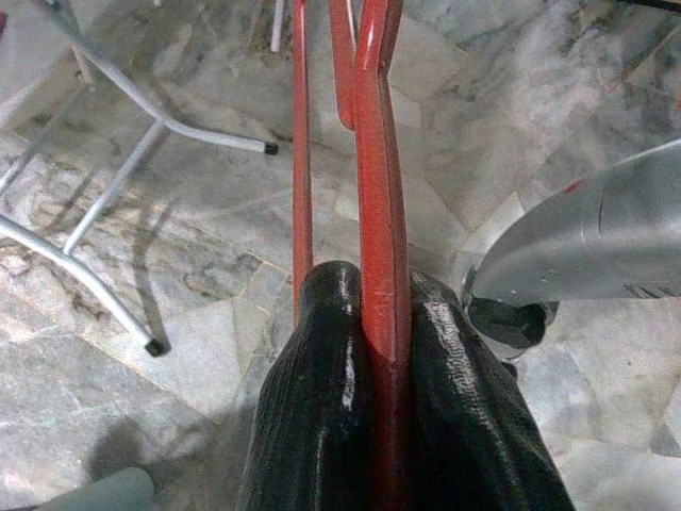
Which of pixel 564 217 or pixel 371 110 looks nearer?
pixel 371 110

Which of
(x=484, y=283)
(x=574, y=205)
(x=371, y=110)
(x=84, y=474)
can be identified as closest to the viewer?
(x=371, y=110)

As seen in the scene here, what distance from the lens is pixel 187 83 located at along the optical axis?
41.93 inches

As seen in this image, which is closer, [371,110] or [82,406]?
[371,110]

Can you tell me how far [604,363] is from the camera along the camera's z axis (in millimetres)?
791

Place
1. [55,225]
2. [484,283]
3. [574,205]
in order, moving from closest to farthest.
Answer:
1. [574,205]
2. [484,283]
3. [55,225]

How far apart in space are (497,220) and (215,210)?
58.8 cm

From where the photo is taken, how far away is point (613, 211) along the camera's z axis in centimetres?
27.7

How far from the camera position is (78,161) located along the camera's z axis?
38.89 inches

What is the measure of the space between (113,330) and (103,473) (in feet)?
0.815

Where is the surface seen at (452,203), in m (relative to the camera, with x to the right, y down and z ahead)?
(0.224, -0.110, 0.912)

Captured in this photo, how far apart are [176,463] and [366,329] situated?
813mm

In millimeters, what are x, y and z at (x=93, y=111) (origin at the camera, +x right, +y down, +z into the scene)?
(-609, -350, 1042)

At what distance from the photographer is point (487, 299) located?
1.455 feet

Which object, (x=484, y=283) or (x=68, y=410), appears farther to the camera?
(x=68, y=410)

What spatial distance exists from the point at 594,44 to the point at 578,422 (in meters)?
0.884

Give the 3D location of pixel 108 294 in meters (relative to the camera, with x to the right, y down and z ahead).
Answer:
(-0.426, 0.068, 0.775)

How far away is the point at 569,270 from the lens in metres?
0.321

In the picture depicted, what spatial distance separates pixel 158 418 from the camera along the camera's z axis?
771 mm

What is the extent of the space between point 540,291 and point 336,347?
13.82 inches

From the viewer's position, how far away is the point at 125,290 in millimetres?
865

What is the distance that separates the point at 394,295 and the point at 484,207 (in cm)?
88.5

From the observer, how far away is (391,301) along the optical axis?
7.2 centimetres
